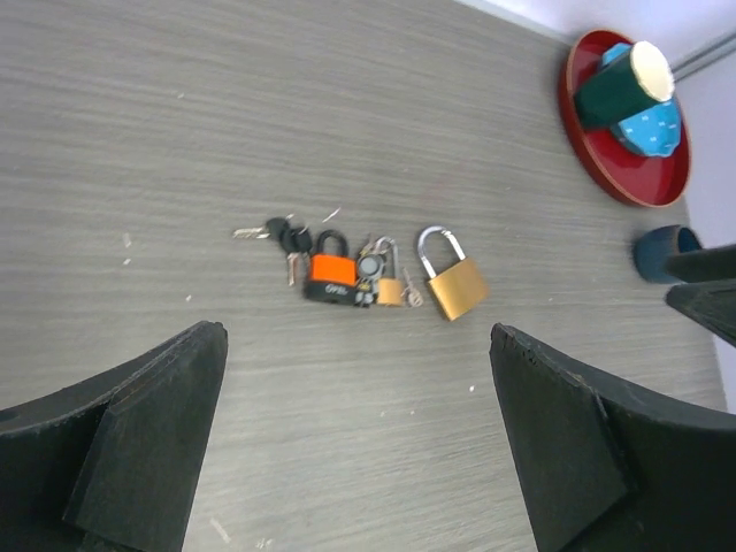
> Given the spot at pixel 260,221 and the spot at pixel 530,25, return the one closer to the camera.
The spot at pixel 260,221
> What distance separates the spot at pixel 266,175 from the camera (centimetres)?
Approximately 43.2 cm
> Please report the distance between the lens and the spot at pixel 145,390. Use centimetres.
Approximately 9.3 cm
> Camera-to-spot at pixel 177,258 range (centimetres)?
Approximately 38.0 cm
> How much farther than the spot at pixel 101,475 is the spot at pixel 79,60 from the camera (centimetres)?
Approximately 29.8 cm
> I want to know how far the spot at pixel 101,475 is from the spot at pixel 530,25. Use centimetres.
Approximately 78.8 cm
